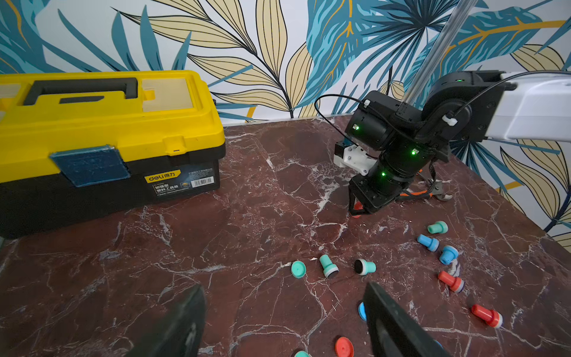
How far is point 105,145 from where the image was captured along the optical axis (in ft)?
0.874

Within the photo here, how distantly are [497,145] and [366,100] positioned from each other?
2.169 feet

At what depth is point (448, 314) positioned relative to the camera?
1.178 feet

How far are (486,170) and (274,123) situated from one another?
729 mm

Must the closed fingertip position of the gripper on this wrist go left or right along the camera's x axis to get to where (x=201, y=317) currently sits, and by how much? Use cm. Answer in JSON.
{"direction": "left", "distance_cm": 3.8}

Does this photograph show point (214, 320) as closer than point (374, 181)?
Yes

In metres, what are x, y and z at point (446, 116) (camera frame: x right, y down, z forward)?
(0.184, -0.065, 0.228)

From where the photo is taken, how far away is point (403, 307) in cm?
35.3

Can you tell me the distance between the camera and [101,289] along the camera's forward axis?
29.7cm

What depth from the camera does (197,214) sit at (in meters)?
0.397

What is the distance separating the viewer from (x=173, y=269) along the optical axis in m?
0.329

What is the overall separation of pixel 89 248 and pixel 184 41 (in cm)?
42.0

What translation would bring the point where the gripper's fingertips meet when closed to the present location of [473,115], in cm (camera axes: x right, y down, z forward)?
(21.1, -11.6, 12.8)

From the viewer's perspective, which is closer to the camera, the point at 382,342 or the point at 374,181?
the point at 382,342

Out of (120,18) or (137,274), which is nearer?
(137,274)

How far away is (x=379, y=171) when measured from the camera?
33.6 cm

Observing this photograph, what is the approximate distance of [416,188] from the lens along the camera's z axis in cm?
55.5

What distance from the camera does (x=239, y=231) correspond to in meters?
0.390

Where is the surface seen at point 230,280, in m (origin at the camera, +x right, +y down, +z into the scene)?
(-0.092, 0.161, 0.334)

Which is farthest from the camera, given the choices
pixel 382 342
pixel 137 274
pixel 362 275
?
pixel 362 275

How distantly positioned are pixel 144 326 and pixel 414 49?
100.5 centimetres

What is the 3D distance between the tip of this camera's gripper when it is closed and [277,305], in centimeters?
26.9

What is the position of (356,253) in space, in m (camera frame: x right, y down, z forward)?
(0.143, 0.143, 0.402)

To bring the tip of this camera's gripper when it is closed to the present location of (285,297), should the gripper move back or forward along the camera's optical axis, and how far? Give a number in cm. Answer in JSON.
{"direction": "forward", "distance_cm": 23.6}

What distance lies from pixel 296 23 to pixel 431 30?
0.518 m

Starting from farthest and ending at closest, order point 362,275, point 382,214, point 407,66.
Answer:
1. point 407,66
2. point 382,214
3. point 362,275

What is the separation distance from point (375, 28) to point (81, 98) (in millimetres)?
718
